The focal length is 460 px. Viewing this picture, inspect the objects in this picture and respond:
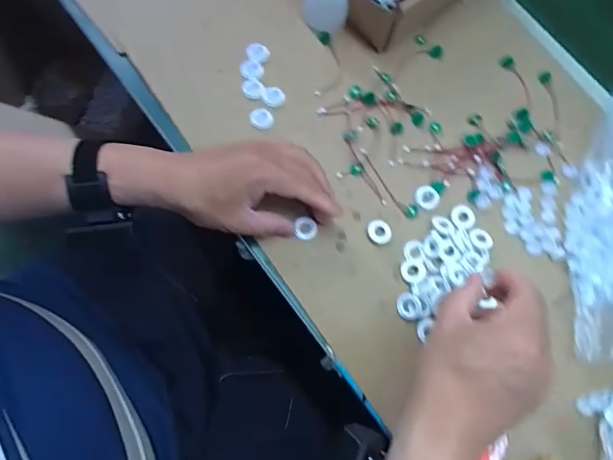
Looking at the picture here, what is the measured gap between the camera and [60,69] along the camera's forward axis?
1203 mm

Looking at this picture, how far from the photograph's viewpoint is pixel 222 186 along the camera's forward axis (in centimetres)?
39.8

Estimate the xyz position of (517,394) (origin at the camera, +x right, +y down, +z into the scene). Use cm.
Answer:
(13.5, 10.6, 29.3)

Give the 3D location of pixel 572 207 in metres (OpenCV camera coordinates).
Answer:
(0.278, -0.023, 0.477)

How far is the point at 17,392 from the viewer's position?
1.080 ft

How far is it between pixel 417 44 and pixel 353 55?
76 millimetres

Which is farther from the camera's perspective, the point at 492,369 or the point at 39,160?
the point at 39,160

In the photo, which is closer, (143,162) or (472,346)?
(472,346)

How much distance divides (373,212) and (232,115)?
1.497 ft

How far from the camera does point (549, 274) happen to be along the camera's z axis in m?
0.46

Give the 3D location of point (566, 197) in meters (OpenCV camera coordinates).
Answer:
(0.276, -0.034, 0.483)

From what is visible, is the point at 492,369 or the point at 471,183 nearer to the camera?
the point at 492,369

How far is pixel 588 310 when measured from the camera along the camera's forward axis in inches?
17.07

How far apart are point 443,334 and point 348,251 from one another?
148mm

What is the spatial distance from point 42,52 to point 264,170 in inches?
42.80

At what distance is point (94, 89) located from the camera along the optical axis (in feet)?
4.04

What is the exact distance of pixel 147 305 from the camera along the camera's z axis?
53.2 cm

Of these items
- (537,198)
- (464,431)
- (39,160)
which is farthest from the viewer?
(537,198)

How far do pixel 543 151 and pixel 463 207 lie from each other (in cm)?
11.9

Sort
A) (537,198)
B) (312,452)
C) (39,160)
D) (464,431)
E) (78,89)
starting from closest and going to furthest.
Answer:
1. (464,431)
2. (39,160)
3. (537,198)
4. (312,452)
5. (78,89)

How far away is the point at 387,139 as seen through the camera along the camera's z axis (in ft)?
1.60

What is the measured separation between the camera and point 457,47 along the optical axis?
526mm

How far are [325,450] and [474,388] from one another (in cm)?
31.0
